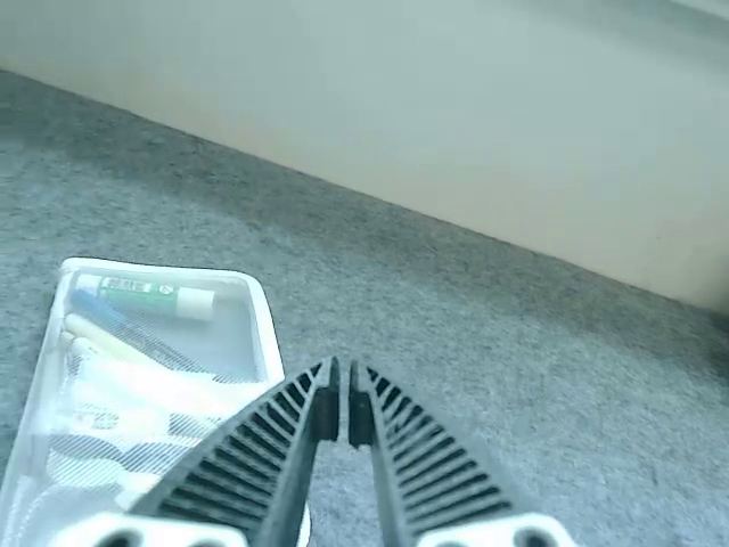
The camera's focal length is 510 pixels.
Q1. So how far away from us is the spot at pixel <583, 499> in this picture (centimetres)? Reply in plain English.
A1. Around 31.1 centimeters.

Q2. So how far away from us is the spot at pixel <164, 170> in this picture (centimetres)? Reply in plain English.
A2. Around 45.2 centimeters.

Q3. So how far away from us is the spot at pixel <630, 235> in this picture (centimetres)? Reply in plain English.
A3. Around 49.6 centimeters.

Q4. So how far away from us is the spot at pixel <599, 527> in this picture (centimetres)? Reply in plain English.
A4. Around 30.0 centimeters.

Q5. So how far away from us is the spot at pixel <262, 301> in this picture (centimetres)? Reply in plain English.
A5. Around 35.9 centimeters.

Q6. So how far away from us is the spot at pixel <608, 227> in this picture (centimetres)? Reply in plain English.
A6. Around 49.5 centimeters.

